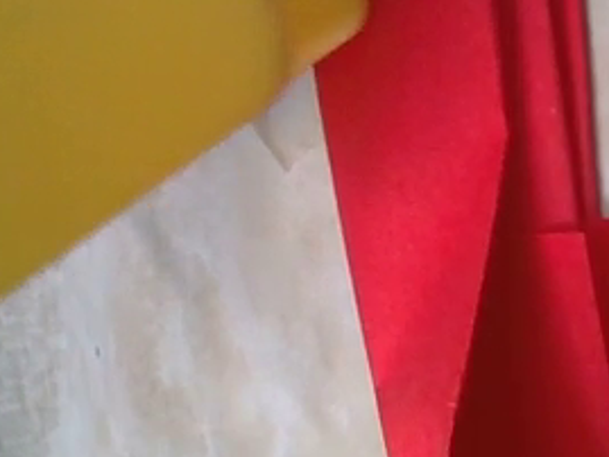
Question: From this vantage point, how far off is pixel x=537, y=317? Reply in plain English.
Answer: The camera is separated from pixel x=537, y=317 by 8.3 cm.

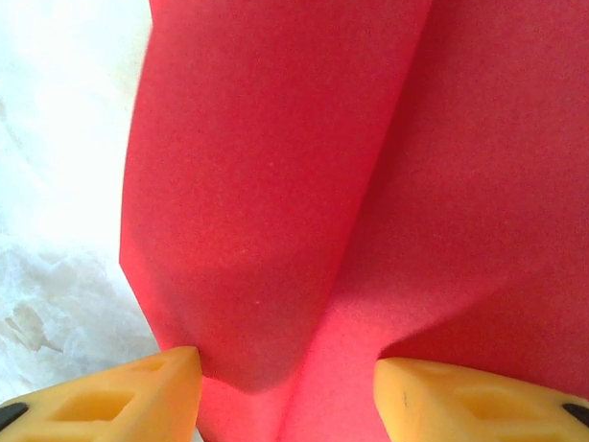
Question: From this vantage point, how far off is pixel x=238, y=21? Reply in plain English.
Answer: The camera is separated from pixel x=238, y=21 by 6.8 cm.

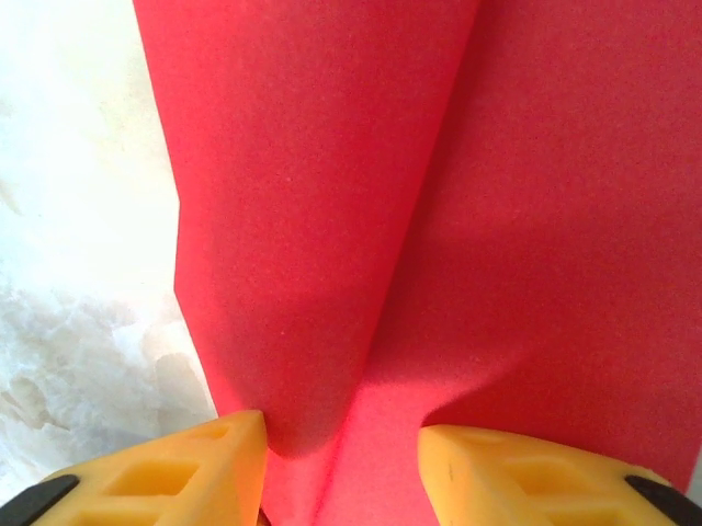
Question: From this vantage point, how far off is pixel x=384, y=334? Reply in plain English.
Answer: The camera is separated from pixel x=384, y=334 by 7.6 cm.

